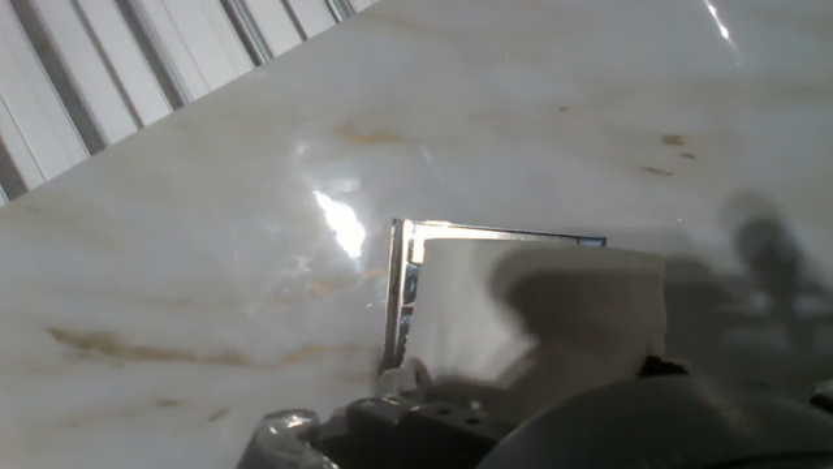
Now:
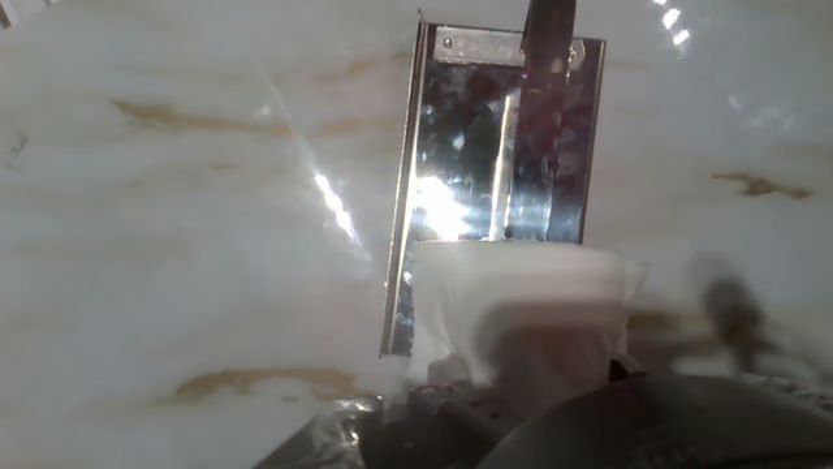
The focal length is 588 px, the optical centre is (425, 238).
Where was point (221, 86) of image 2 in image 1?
[168, 313]
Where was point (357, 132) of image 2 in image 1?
[319, 362]
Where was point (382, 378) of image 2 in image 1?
out of view
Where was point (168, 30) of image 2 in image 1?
[108, 250]
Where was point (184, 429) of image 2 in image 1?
out of view
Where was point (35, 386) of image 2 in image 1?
out of view
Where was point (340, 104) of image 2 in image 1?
[300, 331]
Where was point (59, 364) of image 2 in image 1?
out of view
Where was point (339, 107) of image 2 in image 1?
[298, 334]
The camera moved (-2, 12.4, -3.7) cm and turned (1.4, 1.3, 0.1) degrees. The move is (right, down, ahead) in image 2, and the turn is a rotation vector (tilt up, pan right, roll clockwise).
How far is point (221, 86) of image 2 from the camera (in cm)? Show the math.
In image 1: (168, 313)
Lens distortion: small
Corrected for the turn = (168, 313) rotated by (-1.4, -1.3, -0.1) degrees = (151, 329)
Disparity in y = 329 - 86 = 243 px
Pixels from centre = 329 - 238 = 91 px
Depth = (focal length · move down - pixels from centre · move ahead) / disparity = (588 · 12.4 - 91 · (-3.7)) / 243 = (7291.2 - (-336.7)) / 243 = 7627.9 / 243 = 31.4 cm
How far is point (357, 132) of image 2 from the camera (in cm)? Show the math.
In image 1: (319, 362)
Lens distortion: small
Corrected for the turn = (319, 362) rotated by (-1.4, -1.3, -0.1) degrees = (305, 378)
Disparity in y = 378 - 132 = 246 px
Pixels from centre = 378 - 238 = 140 px
Depth = (focal length · move down - pixels from centre · move ahead) / disparity = (588 · 12.4 - 140 · (-3.7)) / 246 = (7291.2 - (-518)) / 246 = 7809.2 / 246 = 31.7 cm
